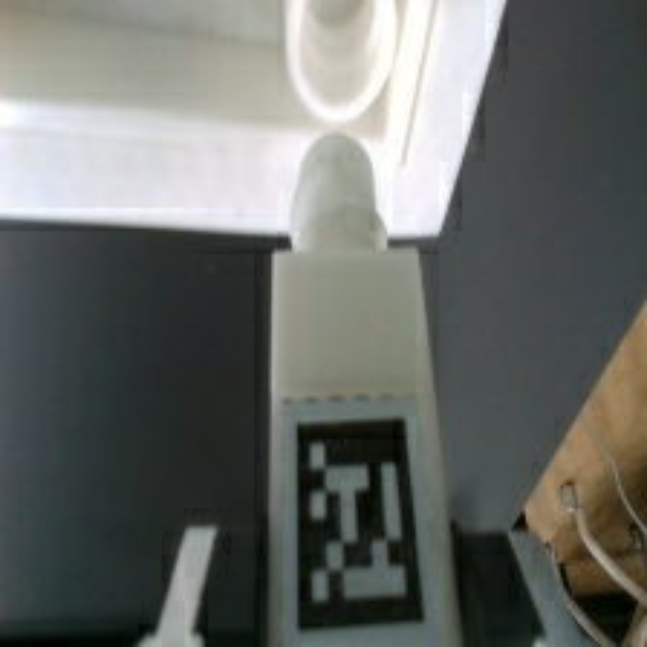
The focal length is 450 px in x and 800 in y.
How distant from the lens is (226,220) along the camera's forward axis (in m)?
0.159

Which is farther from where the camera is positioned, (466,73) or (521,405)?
(521,405)

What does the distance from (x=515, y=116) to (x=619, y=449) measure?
211.1 cm

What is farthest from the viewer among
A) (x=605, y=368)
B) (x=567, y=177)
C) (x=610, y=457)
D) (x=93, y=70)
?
(x=610, y=457)

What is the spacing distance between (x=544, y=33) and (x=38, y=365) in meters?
0.244

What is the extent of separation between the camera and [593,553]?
6.959 feet

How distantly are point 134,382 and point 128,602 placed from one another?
0.172 m

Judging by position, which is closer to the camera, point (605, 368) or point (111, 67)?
point (111, 67)

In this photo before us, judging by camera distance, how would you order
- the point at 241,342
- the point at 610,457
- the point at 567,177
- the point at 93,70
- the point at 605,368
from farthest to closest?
1. the point at 610,457
2. the point at 605,368
3. the point at 241,342
4. the point at 567,177
5. the point at 93,70

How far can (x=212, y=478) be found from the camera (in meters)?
0.292

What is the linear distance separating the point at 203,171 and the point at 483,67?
0.302ft

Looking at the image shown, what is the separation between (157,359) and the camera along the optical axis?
0.772 ft

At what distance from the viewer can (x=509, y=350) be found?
263 mm

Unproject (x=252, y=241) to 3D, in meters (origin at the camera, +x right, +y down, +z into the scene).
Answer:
(-0.034, -0.020, 0.207)

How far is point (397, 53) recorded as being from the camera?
0.466ft

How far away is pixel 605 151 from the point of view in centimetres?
20.3

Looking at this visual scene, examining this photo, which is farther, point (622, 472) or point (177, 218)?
point (622, 472)

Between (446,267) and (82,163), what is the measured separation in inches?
6.29

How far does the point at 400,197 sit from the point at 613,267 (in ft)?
0.472

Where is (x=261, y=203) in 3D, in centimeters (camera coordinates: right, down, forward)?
(-2.3, -2.3, 15.9)

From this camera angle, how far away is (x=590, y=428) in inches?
71.93

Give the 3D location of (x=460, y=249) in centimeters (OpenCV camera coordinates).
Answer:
(6.4, -1.9, 22.2)

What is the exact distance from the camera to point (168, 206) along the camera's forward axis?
0.154m
